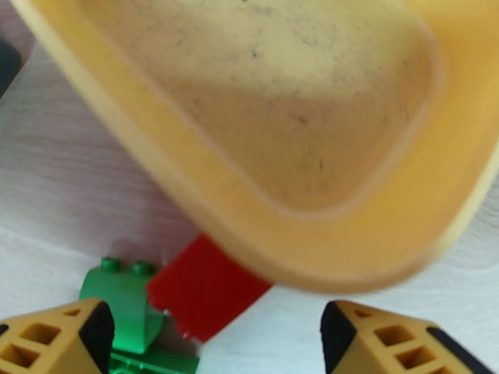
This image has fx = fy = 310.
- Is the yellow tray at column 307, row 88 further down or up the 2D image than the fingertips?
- The yellow tray at column 307, row 88 is further up in the 2D image.
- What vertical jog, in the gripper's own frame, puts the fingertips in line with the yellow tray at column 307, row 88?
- Go 0.055 m up.
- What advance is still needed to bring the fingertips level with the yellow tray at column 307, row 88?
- 0.078 m in the pointing direction.
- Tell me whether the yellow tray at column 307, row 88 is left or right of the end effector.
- From what I can see, right.
